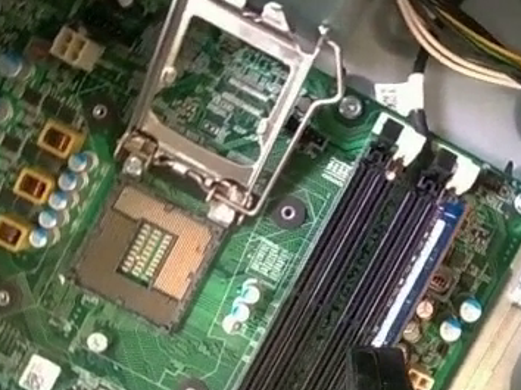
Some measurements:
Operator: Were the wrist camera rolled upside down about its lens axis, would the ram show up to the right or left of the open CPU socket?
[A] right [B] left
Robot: B
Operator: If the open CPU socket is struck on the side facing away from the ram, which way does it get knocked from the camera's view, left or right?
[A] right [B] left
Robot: A
